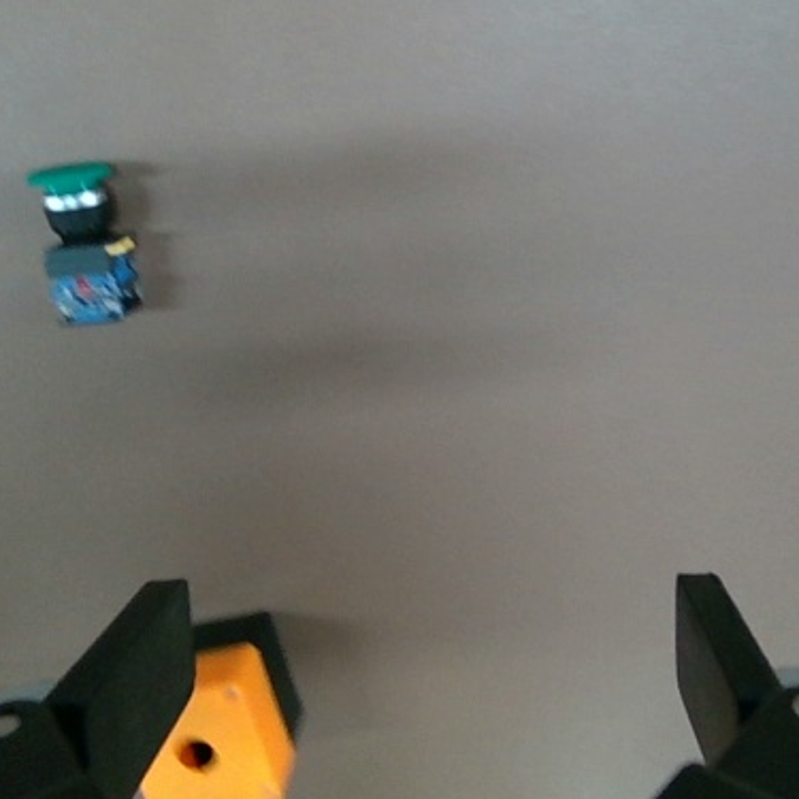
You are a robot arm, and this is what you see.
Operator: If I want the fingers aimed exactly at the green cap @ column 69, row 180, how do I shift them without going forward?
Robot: Lining the jaws up with the green cap @ column 69, row 180 requires a translation of 18.9 centimeters left and 8.6 centimeters up.
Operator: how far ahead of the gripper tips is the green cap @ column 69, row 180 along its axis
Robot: The approach-axis offset between the TCP and the green cap @ column 69, row 180 is 24.4 centimeters.
